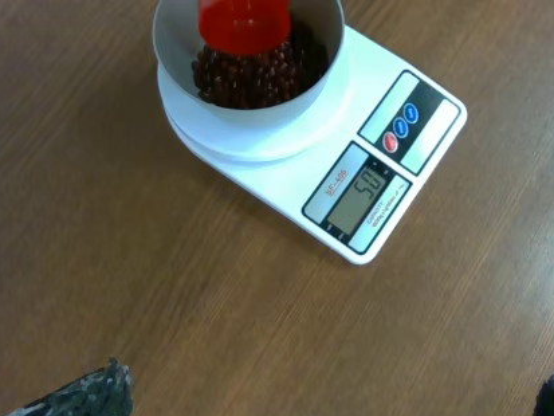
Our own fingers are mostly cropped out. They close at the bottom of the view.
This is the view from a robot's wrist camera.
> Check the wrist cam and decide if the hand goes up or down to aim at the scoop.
Up
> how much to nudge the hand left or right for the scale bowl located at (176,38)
Left by 10.9 centimetres
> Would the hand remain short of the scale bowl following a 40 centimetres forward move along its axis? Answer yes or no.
No
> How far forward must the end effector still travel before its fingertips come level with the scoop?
22.3 centimetres
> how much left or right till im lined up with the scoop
Left by 5.7 centimetres
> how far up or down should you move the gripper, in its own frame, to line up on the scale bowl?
Up by 6.7 centimetres
